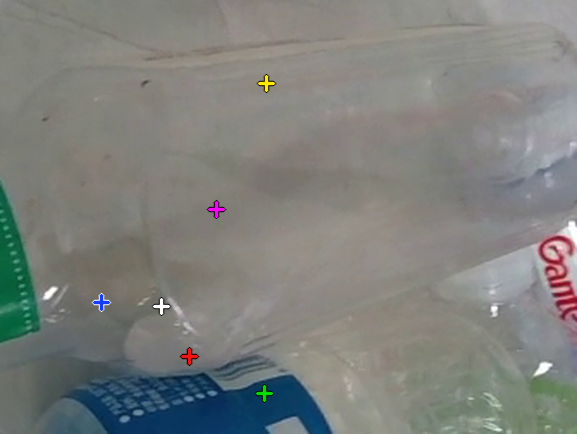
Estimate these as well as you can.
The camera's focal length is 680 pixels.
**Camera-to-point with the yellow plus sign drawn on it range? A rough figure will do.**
5 inches.

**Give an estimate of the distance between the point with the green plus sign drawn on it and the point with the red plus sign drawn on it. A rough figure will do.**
1 inch.

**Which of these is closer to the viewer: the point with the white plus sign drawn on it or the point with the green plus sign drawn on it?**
The point with the white plus sign drawn on it.

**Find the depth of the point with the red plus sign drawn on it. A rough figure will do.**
5 inches.

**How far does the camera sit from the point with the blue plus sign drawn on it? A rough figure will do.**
5 inches.

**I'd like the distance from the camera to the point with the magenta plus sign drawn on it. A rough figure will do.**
5 inches.

